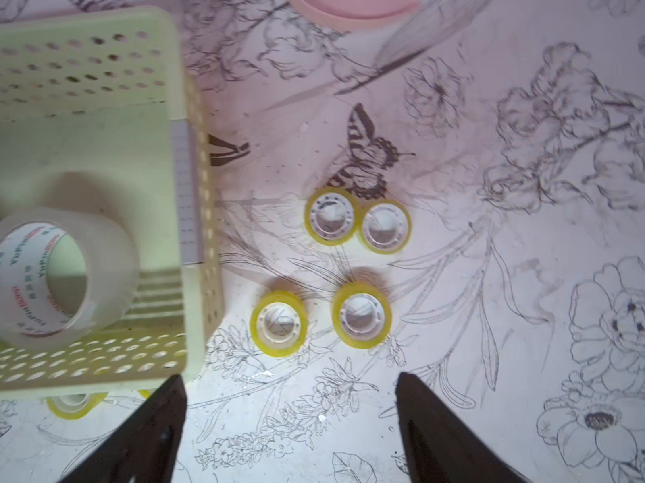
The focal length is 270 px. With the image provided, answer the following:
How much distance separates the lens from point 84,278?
22.3cm

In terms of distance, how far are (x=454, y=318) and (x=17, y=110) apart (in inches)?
16.46

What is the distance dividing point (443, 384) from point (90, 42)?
355 millimetres

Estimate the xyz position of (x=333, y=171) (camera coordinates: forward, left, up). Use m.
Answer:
(0.240, -0.009, 0.058)

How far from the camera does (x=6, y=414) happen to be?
0.221 meters

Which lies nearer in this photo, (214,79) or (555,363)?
(214,79)

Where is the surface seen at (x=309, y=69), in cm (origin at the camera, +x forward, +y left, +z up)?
(23.8, 1.2, 14.1)

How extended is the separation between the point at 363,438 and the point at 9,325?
0.293 m

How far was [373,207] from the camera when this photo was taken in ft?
0.743

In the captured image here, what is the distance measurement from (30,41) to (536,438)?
466mm

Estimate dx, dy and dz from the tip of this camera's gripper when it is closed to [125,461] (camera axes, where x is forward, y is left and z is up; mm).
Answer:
(-36, 36, 1)

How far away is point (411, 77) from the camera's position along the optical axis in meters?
0.244

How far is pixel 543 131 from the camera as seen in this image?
25.2 centimetres

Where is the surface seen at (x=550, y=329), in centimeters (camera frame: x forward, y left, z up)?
(25.4, -19.0, -6.9)

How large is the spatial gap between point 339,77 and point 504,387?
0.286 meters

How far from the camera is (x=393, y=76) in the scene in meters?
0.243

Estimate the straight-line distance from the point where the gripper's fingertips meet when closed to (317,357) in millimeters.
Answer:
153

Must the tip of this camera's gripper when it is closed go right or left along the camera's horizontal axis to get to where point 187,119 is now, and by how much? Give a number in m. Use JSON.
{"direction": "left", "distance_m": 0.070}

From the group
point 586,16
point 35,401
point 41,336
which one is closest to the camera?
point 41,336

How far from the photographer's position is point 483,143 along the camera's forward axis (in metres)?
0.249

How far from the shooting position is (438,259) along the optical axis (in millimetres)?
248

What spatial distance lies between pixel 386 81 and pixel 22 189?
0.341 m

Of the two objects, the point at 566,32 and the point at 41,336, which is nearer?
the point at 41,336

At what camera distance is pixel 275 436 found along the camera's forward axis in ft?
0.785

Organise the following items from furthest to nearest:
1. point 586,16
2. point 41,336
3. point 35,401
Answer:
1. point 586,16
2. point 35,401
3. point 41,336

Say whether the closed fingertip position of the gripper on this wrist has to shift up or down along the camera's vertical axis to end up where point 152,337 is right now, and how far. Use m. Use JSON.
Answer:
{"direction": "down", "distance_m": 0.024}
